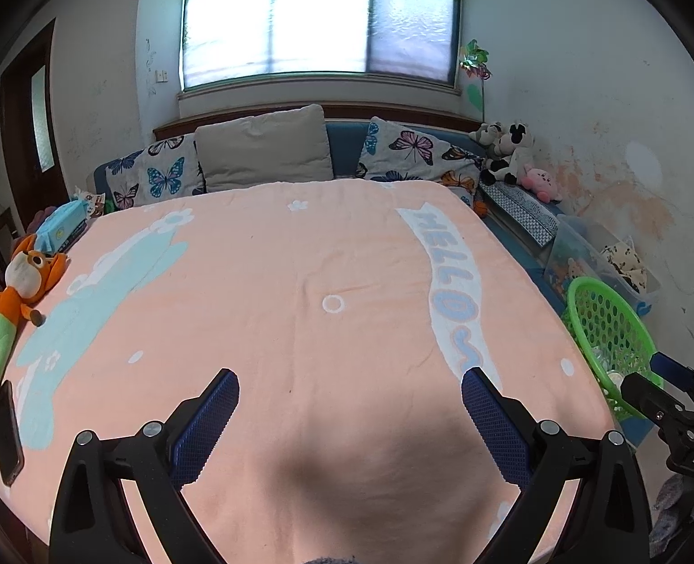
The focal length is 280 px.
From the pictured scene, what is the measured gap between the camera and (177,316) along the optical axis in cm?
28.0

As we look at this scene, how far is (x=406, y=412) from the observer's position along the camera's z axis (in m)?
0.210

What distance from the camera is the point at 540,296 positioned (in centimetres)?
32.5

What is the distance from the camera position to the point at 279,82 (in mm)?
1490

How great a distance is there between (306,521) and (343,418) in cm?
9.1

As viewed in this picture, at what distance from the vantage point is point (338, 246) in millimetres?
396

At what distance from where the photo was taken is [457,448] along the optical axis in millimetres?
182

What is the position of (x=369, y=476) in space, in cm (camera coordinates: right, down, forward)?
(1.6, 14.2, 16.7)

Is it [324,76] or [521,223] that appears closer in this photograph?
[521,223]

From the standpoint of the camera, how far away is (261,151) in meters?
1.051

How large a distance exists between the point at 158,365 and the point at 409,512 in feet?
0.866

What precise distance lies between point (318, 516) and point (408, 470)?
2.98 inches

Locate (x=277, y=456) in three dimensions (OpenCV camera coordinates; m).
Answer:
(-0.053, 0.131, 0.175)

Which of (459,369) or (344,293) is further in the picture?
(344,293)

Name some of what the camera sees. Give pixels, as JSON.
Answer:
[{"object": "fox plush", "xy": [20, 279]}, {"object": "black phone", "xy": [6, 433]}, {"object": "blue tissue pack", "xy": [61, 223]}]

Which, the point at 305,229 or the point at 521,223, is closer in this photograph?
the point at 305,229

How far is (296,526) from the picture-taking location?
132mm

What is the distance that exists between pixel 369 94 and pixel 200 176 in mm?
1290
